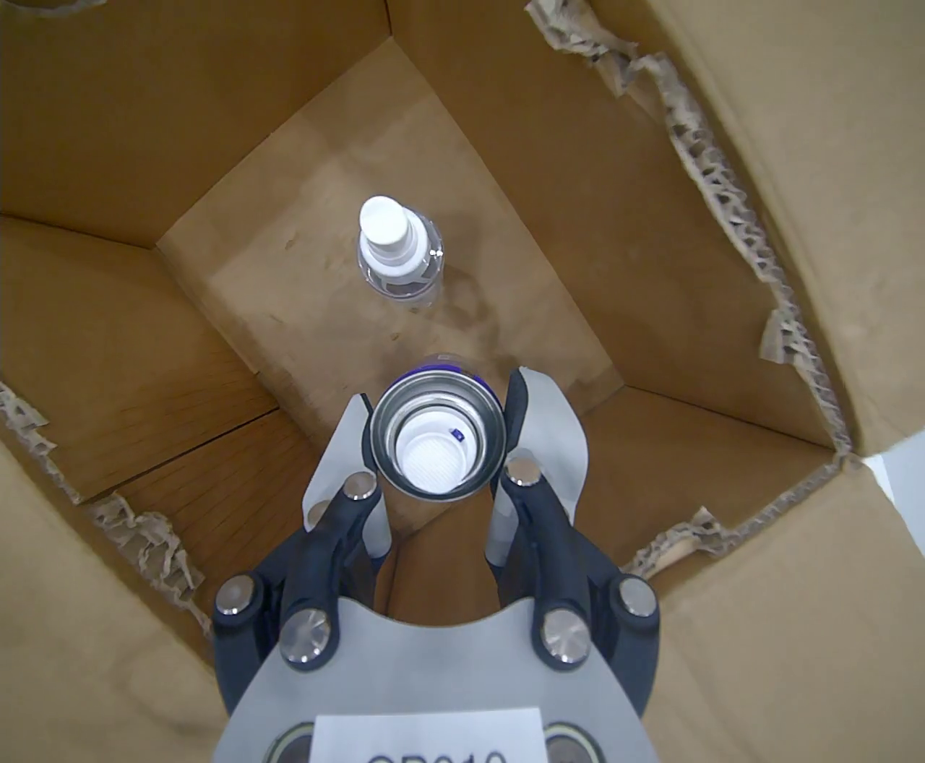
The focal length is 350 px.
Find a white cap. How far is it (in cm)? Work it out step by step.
Pixel: (435, 446)
Opposite edges: (407, 478), (466, 419)
Apparent span = sqrt((466 - 407)**2 + (478 - 419)**2) = 83 px
Physical span ~ 2.3 cm
Distance from the camera = focal length * physical span / apparent span = 350 * 2.3 / 83 = 9.7 cm
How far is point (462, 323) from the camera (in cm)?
24.9
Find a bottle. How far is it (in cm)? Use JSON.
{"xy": [399, 247], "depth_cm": 11.5}
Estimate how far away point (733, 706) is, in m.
0.115
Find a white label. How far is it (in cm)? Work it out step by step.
Pixel: (493, 735)
Opposite edges: (313, 735), (543, 735)
Apparent span = 543 - 313 = 230 px
Physical span ~ 3.1 cm
Distance from the camera = focal length * physical span / apparent span = 350 * 3.1 / 230 = 4.7 cm
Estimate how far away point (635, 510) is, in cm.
15.7
